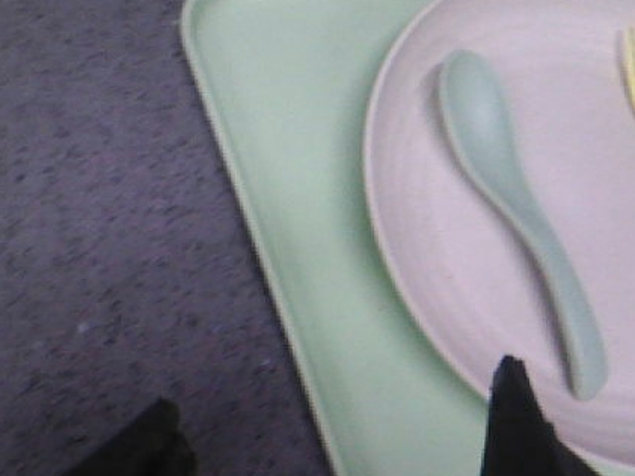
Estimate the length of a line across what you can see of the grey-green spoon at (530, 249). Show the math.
Physical size ≈ 15.2 cm
Edge pixels: (451, 54), (590, 398)
Apparent size = √((590 − 451)² + (398 − 54)²) = 371 px
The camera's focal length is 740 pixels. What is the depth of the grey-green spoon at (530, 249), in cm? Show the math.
Distance = focal length × physical size ÷ apparent size = 740 × 15.2 ÷ 371 = 30.3 cm
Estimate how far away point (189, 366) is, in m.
0.26
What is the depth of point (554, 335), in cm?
29.3
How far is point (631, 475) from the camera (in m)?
0.29
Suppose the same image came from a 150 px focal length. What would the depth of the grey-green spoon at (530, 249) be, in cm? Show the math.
Distance = focal length × physical size ÷ apparent size = 150 × 15.2 ÷ 371 = 6.1 cm
